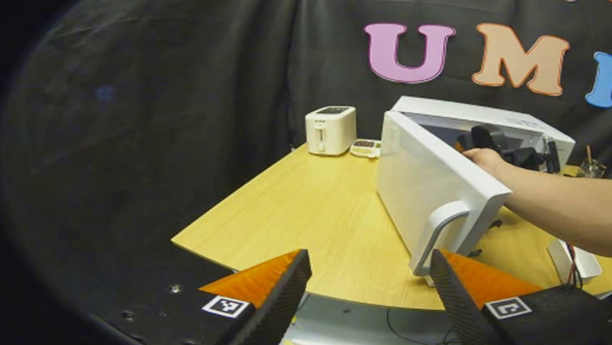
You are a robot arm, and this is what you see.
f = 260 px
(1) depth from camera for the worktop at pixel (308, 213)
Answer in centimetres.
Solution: 52.2 centimetres.
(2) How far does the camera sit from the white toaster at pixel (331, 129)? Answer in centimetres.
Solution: It's 73.7 centimetres away.
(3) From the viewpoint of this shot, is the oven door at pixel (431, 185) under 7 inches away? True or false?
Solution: False.
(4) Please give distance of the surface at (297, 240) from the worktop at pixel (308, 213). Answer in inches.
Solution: About 3.5 inches.
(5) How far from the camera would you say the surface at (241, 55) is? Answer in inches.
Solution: The depth is 29.1 inches.
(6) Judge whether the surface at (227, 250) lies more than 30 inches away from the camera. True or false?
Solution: False.
